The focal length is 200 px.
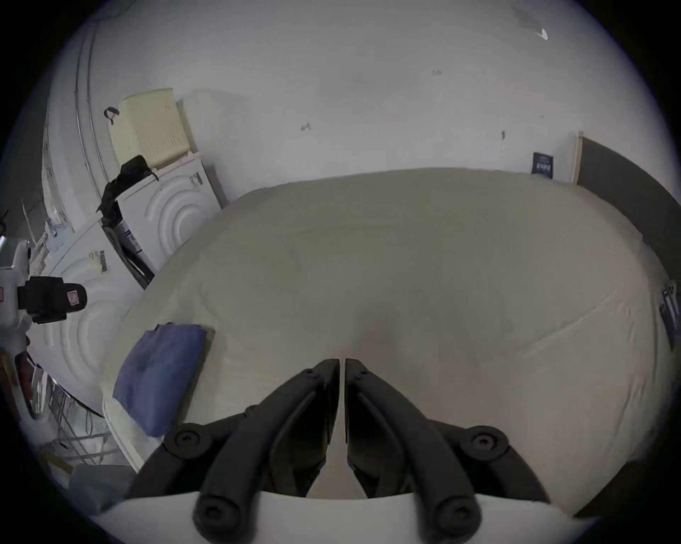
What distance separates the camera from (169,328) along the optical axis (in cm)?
26.1

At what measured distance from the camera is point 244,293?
0.34 metres

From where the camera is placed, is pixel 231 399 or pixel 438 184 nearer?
pixel 231 399

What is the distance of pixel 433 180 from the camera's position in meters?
0.63

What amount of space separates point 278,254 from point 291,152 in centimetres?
73.9

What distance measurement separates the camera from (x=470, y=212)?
1.360 feet

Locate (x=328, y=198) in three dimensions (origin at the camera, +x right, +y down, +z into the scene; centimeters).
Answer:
(-4.1, -24.3, 63.0)

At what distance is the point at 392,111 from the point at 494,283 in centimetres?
84.2

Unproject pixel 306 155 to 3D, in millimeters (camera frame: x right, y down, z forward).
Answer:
(-167, -580, 880)

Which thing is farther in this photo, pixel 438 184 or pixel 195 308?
pixel 438 184

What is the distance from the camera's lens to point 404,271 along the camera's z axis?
30.9 centimetres

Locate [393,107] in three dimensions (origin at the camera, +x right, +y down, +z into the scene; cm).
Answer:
(22.8, -72.1, 66.7)

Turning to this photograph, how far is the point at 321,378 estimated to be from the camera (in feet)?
0.26

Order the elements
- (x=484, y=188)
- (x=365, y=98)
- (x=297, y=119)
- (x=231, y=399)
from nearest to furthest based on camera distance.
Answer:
(x=231, y=399), (x=484, y=188), (x=365, y=98), (x=297, y=119)

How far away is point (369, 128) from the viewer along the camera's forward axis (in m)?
0.75

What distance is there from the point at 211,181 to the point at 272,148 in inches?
19.27

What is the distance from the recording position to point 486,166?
2.417 feet

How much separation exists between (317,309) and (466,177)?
74.4 centimetres

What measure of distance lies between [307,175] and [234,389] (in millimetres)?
987

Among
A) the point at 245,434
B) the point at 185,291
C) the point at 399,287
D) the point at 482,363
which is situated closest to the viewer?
the point at 245,434

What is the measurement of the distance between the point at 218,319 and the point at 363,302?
0.25 metres

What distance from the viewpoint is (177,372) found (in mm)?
201

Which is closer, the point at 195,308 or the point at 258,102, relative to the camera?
the point at 195,308
